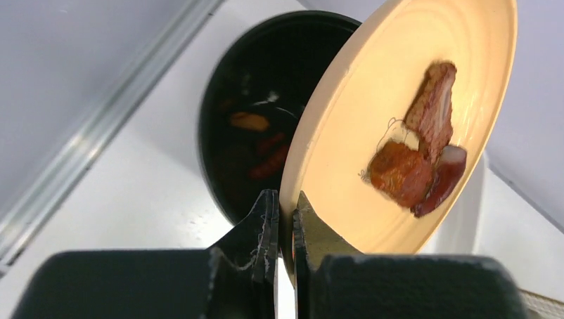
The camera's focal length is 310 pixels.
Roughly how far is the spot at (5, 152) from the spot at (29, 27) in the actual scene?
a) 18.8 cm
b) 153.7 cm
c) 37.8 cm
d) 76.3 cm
a) 18.8 cm
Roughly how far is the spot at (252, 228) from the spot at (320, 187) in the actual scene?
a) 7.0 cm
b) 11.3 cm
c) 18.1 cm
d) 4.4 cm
a) 7.0 cm
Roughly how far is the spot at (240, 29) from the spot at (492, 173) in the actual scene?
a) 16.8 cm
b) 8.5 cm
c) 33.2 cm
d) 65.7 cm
d) 65.7 cm
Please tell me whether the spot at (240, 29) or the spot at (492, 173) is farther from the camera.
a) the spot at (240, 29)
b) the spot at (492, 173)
b) the spot at (492, 173)
